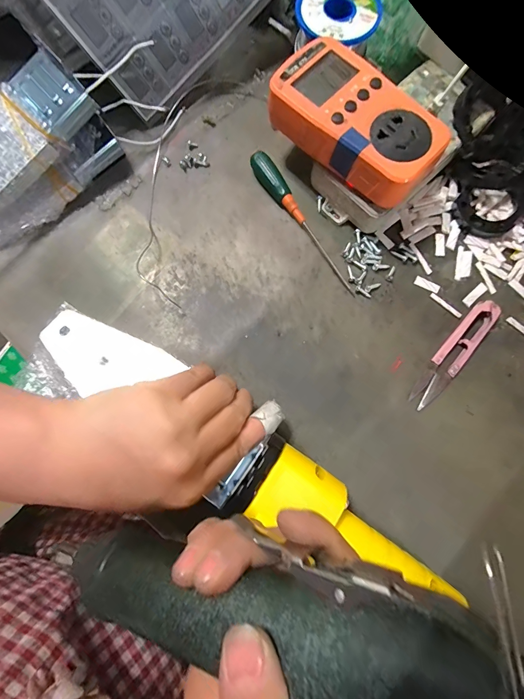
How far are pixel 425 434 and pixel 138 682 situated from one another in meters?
0.249

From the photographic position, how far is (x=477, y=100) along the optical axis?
0.896 ft

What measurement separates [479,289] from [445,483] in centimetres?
15.8

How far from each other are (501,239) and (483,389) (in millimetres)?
129

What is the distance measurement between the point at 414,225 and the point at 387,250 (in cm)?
3.4

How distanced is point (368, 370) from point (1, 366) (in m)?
0.295

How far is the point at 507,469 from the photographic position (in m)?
0.254

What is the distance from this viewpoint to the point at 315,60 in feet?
0.798

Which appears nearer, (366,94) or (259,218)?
(366,94)

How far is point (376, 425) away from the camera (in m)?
0.258

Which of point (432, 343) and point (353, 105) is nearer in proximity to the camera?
point (353, 105)

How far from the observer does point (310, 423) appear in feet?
0.855

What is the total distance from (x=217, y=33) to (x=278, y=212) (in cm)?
15.4

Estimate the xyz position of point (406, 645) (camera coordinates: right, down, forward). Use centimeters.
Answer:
(4.2, 8.6, 9.8)

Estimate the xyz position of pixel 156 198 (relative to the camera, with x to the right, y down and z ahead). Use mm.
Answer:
(-93, -133, 296)

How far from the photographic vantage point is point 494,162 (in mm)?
277

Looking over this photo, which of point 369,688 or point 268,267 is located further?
point 268,267

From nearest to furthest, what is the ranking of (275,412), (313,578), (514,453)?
(313,578) → (275,412) → (514,453)

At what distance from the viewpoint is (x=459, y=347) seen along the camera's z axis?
0.882 ft

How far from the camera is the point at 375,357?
0.268 metres

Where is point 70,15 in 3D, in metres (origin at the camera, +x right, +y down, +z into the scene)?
(-0.138, -0.241, 0.242)

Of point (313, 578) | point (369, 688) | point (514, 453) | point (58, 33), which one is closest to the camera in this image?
point (369, 688)

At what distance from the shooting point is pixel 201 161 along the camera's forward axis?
0.300 meters
